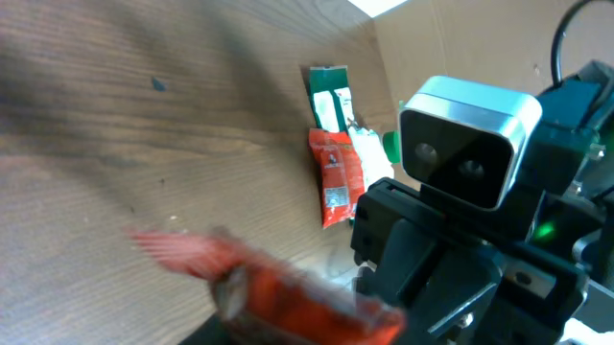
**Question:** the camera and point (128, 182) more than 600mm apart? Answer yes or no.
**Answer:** no

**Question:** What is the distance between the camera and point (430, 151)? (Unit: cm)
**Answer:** 12.3

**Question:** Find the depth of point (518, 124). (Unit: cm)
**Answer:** 9.6

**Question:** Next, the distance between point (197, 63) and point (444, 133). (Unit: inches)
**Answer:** 12.6

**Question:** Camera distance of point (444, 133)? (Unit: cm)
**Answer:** 11.1

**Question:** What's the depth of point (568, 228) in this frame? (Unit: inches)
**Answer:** 6.8

